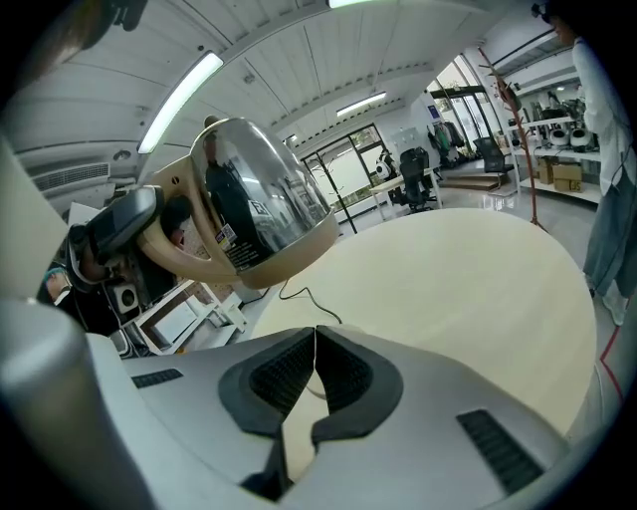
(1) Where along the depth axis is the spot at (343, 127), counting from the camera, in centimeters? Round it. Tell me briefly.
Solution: The distance between the lens and the spot at (343, 127) is 392 centimeters.
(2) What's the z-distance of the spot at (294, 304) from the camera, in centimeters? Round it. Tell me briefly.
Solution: The distance between the lens and the spot at (294, 304) is 55 centimeters.
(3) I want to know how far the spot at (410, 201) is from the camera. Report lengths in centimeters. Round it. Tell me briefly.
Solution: Looking through the camera, the spot at (410, 201) is about 215 centimeters away.
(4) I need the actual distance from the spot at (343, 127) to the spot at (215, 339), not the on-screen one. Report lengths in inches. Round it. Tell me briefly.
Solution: The distance separating the spot at (343, 127) and the spot at (215, 339) is roughly 240 inches.
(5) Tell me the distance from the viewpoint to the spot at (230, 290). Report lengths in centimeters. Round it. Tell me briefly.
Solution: The range from the camera to the spot at (230, 290) is 282 centimeters.
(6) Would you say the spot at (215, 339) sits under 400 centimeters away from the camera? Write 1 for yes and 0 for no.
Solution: 1
